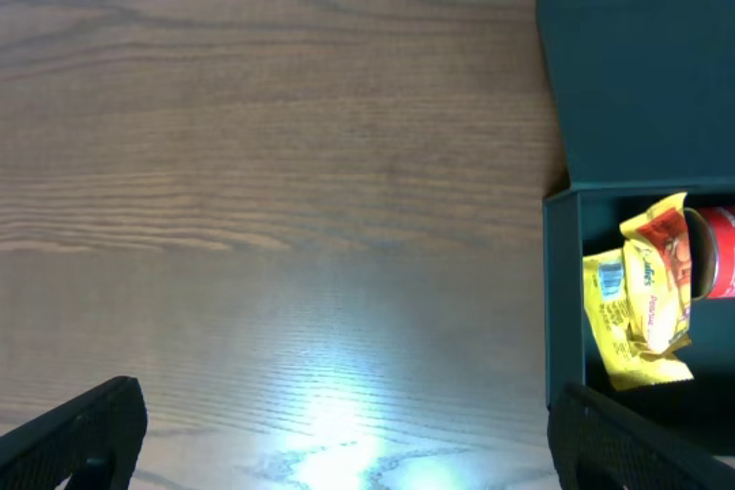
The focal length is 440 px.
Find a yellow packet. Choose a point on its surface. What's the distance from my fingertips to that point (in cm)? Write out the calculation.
Where the fingertips would meet: pixel (338, 402), depth ≈ 9.5 cm
Yellow packet: pixel (654, 230), depth ≈ 30.9 cm
Forward = object depth - fingertip depth = 30.9 - 9.5 = 21.4 cm
Right of the fingertips ≈ 22.0 cm
Down from the fingertips ≈ -4.4 cm
Straight-line distance = √(forward² + right² + down²) = √(21.4² + 22.0² + (-4.4)²) = 31.0 cm
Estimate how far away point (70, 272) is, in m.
0.474
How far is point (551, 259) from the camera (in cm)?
36.5
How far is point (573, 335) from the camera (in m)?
0.314
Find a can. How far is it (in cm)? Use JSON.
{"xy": [731, 230], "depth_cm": 29.1}
